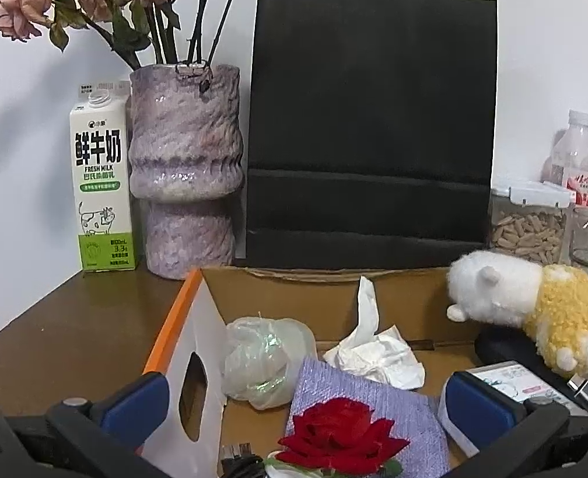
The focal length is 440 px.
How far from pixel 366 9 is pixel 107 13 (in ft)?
0.929

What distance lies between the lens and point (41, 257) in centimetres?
63.9

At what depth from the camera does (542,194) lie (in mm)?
419

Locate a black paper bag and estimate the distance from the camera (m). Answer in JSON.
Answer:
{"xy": [370, 128], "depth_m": 0.431}

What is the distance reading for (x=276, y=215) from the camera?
459 mm

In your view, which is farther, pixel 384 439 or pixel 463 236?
pixel 463 236

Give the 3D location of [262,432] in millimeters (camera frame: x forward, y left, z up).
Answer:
(246, 20, -117)

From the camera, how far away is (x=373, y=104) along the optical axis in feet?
1.396

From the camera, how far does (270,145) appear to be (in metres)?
0.444

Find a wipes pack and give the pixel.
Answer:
(516, 385)

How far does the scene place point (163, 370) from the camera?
0.646 ft

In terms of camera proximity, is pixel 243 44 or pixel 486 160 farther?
pixel 243 44

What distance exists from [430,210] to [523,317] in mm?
190

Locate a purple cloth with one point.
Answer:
(370, 403)

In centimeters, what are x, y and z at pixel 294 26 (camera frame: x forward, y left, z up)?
(41.4, 0.1, 22.0)

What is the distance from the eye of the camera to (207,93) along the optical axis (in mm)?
437

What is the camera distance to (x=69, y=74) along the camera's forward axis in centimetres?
55.6

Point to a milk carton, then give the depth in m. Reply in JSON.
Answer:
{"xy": [102, 192], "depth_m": 0.491}

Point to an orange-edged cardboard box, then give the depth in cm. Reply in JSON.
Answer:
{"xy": [172, 327], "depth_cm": 23.1}

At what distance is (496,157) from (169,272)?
43.9 centimetres

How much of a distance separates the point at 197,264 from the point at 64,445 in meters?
0.417

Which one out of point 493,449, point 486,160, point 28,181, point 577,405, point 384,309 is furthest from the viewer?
point 28,181

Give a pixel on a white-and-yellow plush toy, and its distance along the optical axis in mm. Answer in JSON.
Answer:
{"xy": [539, 315], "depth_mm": 257}
